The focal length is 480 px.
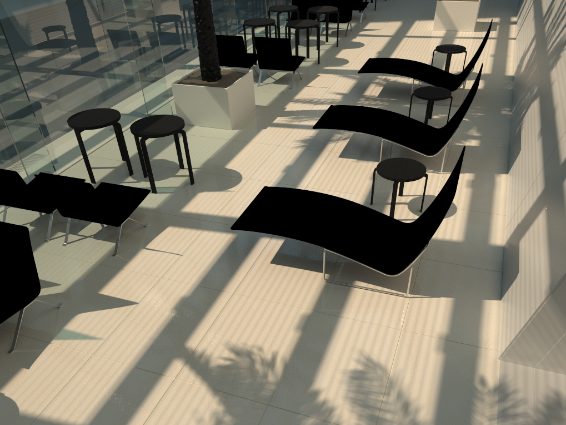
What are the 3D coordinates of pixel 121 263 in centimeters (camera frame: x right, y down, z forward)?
(-174, 55, 519)

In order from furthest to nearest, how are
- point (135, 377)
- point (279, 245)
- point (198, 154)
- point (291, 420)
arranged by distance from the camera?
point (198, 154), point (279, 245), point (135, 377), point (291, 420)

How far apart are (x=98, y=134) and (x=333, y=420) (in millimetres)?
6106

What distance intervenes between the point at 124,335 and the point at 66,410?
85 cm

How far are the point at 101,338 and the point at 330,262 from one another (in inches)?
93.2

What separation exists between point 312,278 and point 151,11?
5.33 meters

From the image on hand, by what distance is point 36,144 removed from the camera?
6248 millimetres

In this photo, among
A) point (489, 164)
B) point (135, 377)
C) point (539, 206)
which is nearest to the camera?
point (135, 377)

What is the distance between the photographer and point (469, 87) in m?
9.61

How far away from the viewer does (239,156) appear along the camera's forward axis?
7391 mm

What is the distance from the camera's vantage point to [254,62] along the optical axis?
34.3 ft

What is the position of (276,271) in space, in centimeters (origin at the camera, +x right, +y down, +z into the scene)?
(-6, 60, 497)

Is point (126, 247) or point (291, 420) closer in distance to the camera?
point (291, 420)

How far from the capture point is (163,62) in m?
8.38

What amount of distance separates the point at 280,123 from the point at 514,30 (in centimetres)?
796

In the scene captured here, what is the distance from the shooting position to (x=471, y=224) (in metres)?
5.59

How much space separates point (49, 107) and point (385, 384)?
577 centimetres

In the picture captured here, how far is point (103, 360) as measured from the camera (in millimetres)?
3980

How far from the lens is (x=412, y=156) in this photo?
23.6 feet

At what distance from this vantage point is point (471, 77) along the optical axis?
33.1ft

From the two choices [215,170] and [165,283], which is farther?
[215,170]

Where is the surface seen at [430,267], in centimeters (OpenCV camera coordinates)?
(151, 56, 492)

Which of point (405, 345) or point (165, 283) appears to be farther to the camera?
point (165, 283)
